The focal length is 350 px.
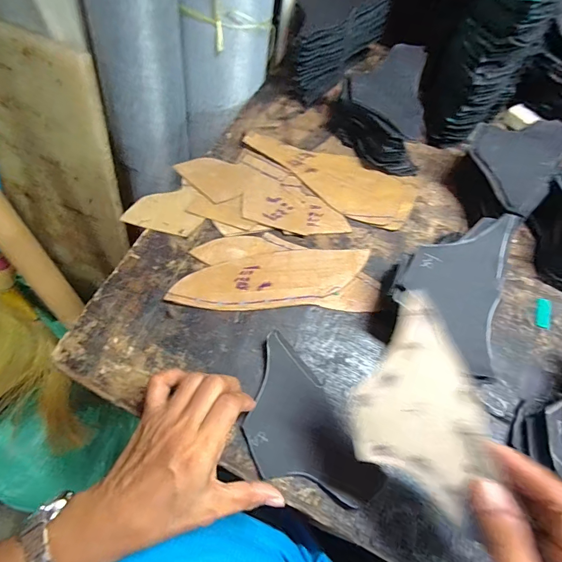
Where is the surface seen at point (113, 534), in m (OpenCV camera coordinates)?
(-0.109, 0.165, 0.226)

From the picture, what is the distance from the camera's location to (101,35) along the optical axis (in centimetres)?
40.7

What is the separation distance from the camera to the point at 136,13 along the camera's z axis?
1.269ft

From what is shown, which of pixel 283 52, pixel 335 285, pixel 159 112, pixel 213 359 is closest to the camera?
pixel 213 359

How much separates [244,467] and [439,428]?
160 mm

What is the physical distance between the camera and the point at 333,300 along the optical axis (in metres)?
0.363

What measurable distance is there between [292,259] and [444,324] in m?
0.162

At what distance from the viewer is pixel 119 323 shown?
1.114ft

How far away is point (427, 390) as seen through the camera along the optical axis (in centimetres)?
22.8

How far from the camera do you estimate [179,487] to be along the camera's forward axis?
0.234 m

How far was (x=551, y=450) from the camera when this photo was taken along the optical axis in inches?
11.44

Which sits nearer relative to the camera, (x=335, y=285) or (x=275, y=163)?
(x=335, y=285)

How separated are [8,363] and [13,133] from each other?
45.5cm

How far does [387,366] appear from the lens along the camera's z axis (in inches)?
9.34

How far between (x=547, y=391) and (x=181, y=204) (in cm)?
41.7

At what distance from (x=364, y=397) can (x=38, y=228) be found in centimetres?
72.1

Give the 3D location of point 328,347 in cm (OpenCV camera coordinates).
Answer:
(4.6, 6.6, 34.6)

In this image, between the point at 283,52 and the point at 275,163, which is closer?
the point at 275,163

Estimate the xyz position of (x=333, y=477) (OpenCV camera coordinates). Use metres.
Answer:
(0.043, 0.162, 0.293)

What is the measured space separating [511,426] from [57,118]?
630 millimetres

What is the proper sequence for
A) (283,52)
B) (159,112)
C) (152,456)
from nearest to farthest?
(152,456), (159,112), (283,52)

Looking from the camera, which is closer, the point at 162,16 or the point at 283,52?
the point at 162,16

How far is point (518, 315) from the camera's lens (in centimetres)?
37.1
